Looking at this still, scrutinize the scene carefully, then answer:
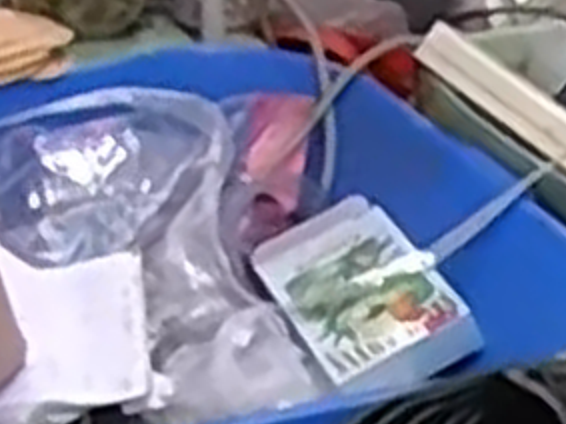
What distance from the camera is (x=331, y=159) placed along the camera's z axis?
1.090m

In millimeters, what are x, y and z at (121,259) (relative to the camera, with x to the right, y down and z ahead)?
(-103, 30, 996)

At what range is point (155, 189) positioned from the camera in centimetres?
105.0

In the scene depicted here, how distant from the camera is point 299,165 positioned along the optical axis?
110.1 cm

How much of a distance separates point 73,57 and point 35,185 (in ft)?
0.315

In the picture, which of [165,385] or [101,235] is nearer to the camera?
[165,385]

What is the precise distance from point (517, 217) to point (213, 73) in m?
0.305

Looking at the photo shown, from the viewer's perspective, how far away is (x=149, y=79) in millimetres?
1126

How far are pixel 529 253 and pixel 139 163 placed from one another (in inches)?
11.08

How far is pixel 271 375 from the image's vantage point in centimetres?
93.3

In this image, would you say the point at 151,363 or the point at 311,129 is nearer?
the point at 151,363

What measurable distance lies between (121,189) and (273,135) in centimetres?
11.6

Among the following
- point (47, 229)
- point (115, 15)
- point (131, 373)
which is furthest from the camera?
point (115, 15)

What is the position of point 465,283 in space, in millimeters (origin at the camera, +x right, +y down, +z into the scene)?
(106, 41, 936)

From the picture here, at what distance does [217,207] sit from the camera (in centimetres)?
101.6

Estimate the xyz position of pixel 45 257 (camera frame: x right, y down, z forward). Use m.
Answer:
(-0.156, 0.030, 1.018)

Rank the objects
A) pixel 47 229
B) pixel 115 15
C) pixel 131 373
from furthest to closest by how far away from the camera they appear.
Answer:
pixel 115 15 > pixel 47 229 > pixel 131 373

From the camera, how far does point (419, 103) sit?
1.111 metres

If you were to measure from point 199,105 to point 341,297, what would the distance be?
19.9 cm

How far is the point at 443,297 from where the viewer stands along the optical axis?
926mm

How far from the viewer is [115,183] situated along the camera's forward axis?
1.051m

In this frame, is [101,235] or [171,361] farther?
[101,235]

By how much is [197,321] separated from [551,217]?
221 millimetres
